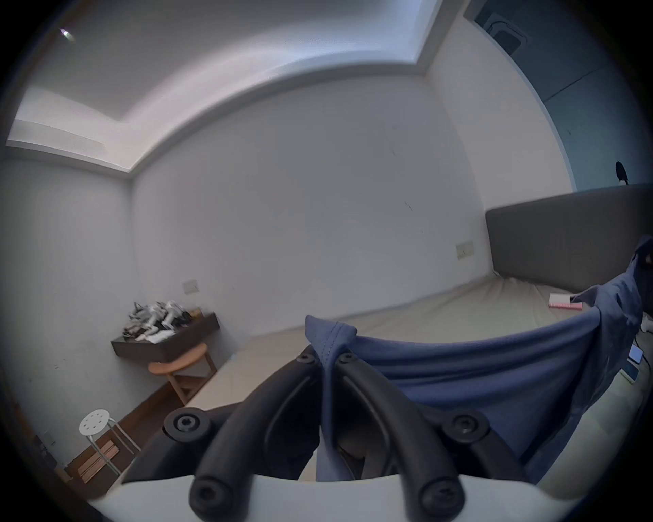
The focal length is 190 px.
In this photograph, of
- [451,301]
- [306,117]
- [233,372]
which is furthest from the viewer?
[306,117]

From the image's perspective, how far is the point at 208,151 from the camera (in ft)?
4.109

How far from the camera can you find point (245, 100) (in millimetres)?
1130

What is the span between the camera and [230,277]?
4.371ft

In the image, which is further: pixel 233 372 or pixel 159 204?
pixel 159 204

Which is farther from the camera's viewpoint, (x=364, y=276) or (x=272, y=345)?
(x=364, y=276)

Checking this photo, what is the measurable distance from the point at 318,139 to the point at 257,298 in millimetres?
1235

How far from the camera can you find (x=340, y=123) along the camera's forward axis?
118.9 centimetres

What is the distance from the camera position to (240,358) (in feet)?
3.366

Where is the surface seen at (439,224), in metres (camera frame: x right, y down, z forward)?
(0.804, -0.269, 1.216)

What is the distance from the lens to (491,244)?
1138mm

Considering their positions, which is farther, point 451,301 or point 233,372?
point 451,301

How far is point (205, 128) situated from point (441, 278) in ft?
7.620

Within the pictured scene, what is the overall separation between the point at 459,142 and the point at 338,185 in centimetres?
111.6

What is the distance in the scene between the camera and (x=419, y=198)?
1210mm

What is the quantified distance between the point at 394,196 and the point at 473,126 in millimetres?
907

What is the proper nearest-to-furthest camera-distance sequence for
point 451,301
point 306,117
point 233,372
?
point 233,372 → point 451,301 → point 306,117

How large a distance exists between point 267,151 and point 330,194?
58.8 cm

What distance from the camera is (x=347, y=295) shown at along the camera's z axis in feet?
4.244

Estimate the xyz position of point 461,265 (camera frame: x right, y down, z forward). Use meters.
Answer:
(1.008, 0.027, 1.227)

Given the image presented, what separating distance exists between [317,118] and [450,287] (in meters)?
1.614

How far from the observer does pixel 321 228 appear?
126.5 centimetres

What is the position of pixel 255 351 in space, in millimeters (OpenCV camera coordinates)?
(-448, 570, 1081)
